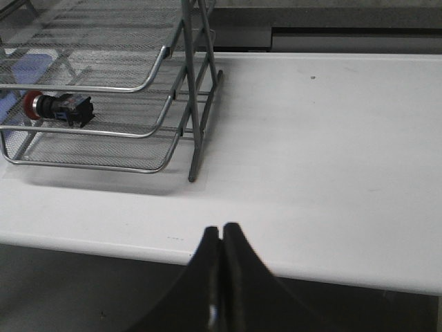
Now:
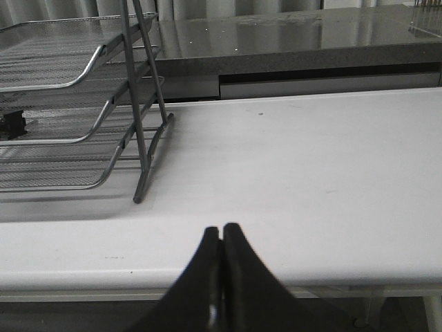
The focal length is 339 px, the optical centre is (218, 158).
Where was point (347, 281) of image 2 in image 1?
[374, 286]
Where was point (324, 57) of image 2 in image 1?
[392, 15]
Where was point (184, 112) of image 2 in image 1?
[233, 67]
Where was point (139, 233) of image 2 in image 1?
[194, 215]
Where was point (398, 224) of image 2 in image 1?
[432, 235]
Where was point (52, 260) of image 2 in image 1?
[124, 234]
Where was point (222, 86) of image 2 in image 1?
[274, 37]
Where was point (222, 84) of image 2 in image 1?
[274, 35]
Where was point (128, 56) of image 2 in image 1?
[187, 42]
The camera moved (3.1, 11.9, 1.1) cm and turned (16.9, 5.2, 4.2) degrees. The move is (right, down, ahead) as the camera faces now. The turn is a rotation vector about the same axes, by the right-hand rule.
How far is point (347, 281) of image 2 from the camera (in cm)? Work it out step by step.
In image 1: (374, 286)
Lens distortion: small
Corrected for the turn = (374, 286) rotated by (-16.9, -5.2, -4.2) degrees = (374, 397)
Shift in y = 397 - 281 = 116 px
Pixels from centre = 397 - 158 = 239 px
Depth = (focal length · move down - pixels from centre · move ahead) / shift = (339 · 11.9 - 239 · 1.1) / 116 = (4034.1 - 262.9) / 116 = 3771.2 / 116 = 32.5 cm
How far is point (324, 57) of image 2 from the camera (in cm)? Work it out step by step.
In image 1: (392, 15)
Lens distortion: small
Corrected for the turn = (392, 15) rotated by (-16.9, -5.2, -4.2) degrees = (337, 116)
Shift in y = 116 - 57 = 59 px
Pixels from centre = 116 - 158 = -42 px
Depth = (focal length · move down - pixels from centre · move ahead) / shift = (339 · 11.9 - (-42) · 1.1) / 59 = (4034.1 - (-46.2)) / 59 = 4080.3 / 59 = 69.2 cm
